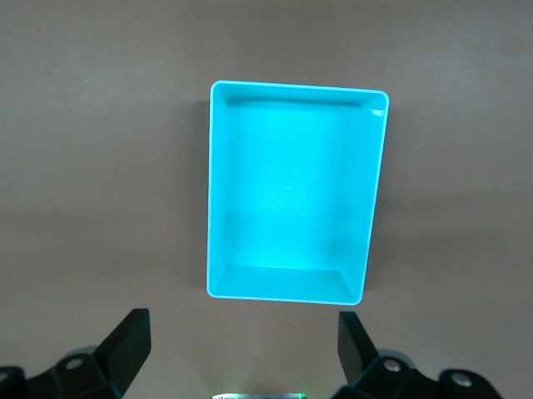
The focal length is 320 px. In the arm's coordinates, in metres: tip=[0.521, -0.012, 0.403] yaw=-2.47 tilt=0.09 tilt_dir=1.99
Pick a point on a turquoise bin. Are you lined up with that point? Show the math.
Turquoise bin: at (295, 150)
Spot straight below the gripper: (264, 190)
Gap right in the picture ≈ 0.052 m
Gap up in the picture ≈ 0.067 m
Picture right, in the arm's axes = (cos(yaw), sin(yaw)) = (cos(-2.47), sin(-2.47)) = (-0.783, -0.622)
Picture up, in the arm's axes = (-sin(yaw), cos(yaw)) = (0.622, -0.783)
Move = gap right · picture right + gap up · picture up = 0.052 · (-0.783, -0.622) + 0.067 · (0.622, -0.783) = (0.001, -0.085) m
Goal = tip + move = (0.521, -0.012) + (0.001, -0.085) = (0.522, -0.097) m
Distance to move = √(0.001² + (-0.085)²) = 0.085 m
Lined up (within 0.02 m)? 0.085 ≥ 0.02, so no
